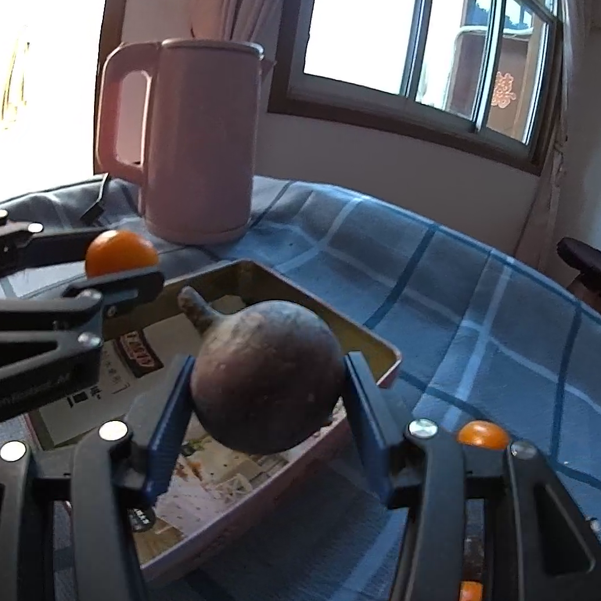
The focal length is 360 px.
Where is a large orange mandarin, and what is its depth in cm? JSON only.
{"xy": [114, 249], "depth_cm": 16.3}
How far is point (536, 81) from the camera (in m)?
1.472
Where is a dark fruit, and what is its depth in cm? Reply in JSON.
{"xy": [269, 372], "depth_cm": 9.0}
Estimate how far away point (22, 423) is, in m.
0.162
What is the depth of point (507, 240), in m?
1.924
